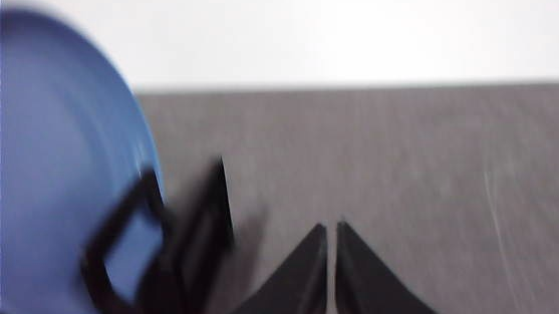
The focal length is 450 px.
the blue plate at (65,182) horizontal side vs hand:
left
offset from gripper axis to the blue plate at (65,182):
left 7.1 in, then down 2.9 in
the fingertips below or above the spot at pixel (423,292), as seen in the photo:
above
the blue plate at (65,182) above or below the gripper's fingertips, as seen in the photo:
above
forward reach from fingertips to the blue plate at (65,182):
6.8 in
